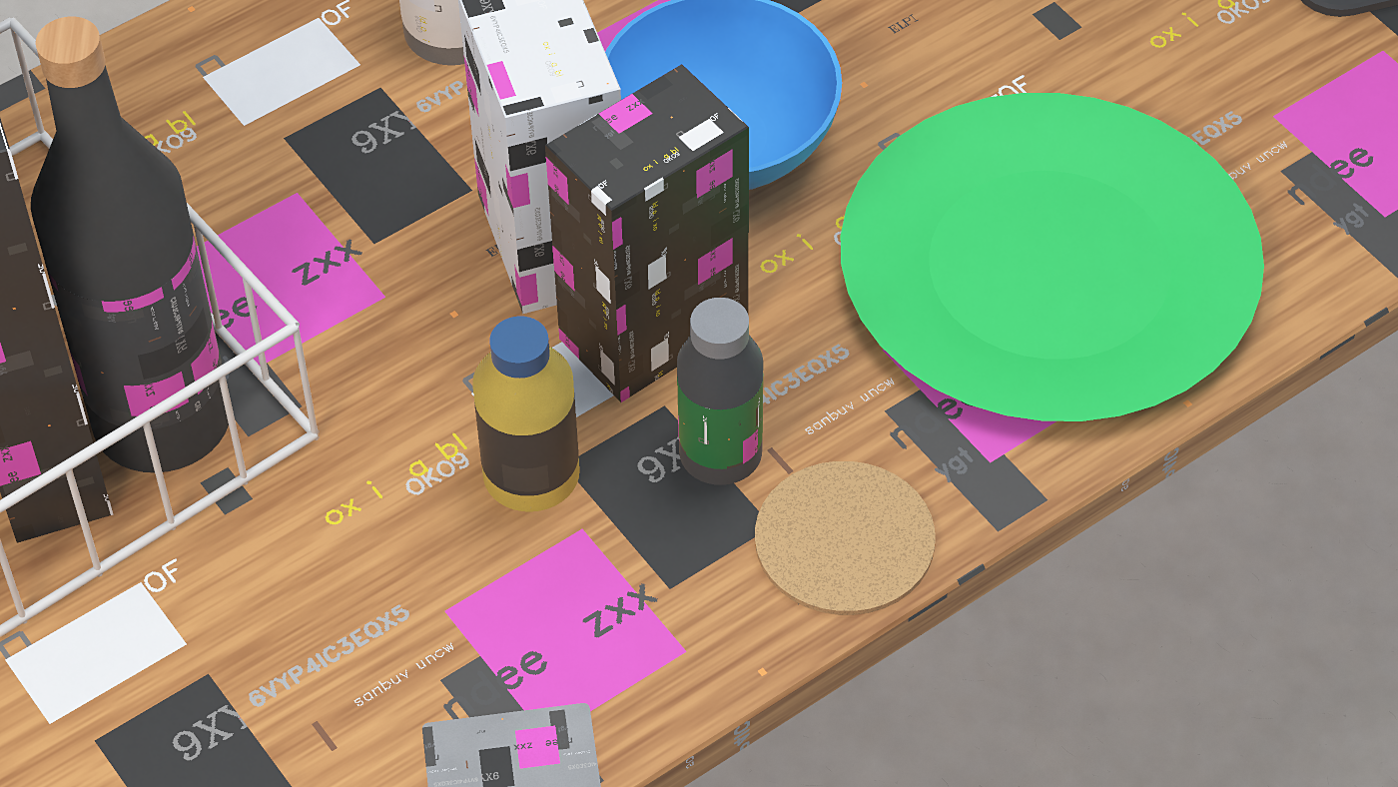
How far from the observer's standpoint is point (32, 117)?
73.17 inches

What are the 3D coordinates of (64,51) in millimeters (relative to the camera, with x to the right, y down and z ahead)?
(-297, -160, 1482)

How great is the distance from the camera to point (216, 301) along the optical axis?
1.738 metres

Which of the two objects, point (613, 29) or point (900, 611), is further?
point (613, 29)

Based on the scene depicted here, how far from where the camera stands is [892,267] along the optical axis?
177.2 cm

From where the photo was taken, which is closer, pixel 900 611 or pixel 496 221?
pixel 900 611

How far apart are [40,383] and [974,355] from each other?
0.505 meters

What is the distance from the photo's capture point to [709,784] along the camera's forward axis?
8.380 feet

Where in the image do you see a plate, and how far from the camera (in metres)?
[1051,257], 1.783 metres

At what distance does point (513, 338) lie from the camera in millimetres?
1610

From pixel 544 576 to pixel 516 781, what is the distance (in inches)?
4.87

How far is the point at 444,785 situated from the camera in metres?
1.590

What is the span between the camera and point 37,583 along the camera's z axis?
1665 mm

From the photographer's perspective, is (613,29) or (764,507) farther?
(613,29)

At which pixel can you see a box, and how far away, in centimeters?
(647, 226), 162.9 centimeters

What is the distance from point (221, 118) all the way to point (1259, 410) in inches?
24.58

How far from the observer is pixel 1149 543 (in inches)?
105.84

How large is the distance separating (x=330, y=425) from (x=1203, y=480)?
3.900 feet

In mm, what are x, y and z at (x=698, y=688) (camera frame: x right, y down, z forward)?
(0, 151, 1623)
